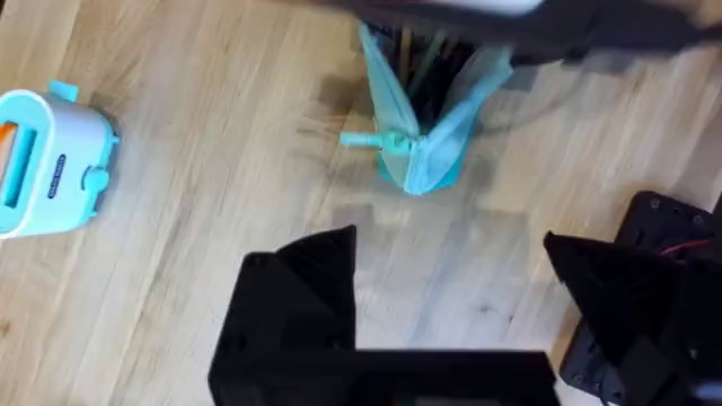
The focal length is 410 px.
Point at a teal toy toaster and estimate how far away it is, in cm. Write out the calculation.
Pixel: (45, 158)
Edges: (60, 81), (60, 231)
Apparent size = 231 - 81 = 150 px
Real size ≈ 15.2 cm
Distance = focal length * real size / apparent size = 410 * 15.2 / 150 = 41.5 cm
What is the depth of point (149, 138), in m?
0.445
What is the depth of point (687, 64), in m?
0.385
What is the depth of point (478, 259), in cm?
41.3
